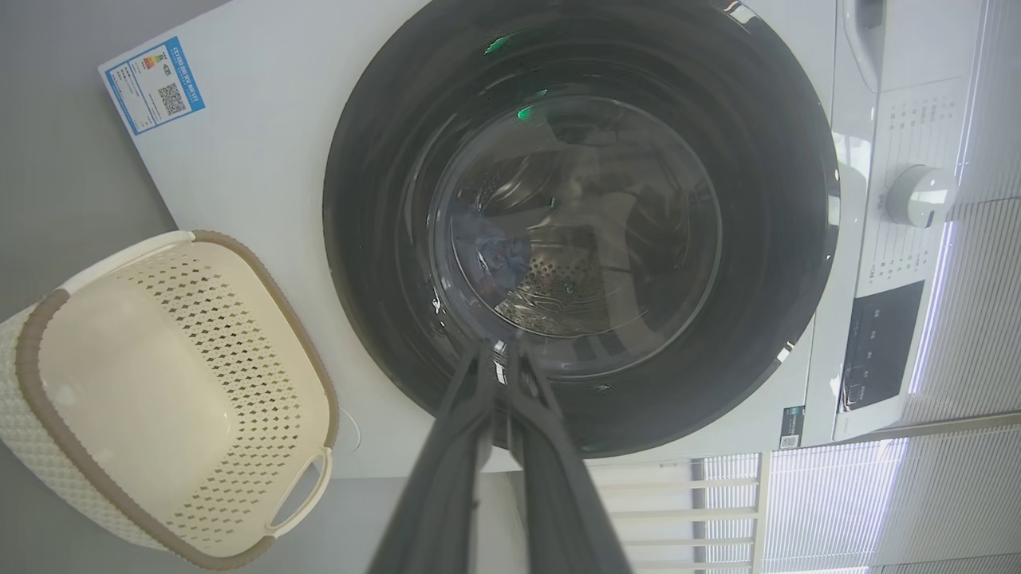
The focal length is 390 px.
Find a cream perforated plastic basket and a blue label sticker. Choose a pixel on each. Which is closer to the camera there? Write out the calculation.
Cream perforated plastic basket: at (168, 401), depth ≈ 43.5 cm
Blue label sticker: at (150, 78), depth ≈ 37.5 cm
Comparison: 37.5 < 43.5
Answer: blue label sticker
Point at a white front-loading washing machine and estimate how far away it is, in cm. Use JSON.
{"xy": [544, 172], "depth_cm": 40.2}
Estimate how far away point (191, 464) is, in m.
0.444
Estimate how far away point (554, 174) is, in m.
0.403
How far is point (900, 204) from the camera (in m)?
0.370
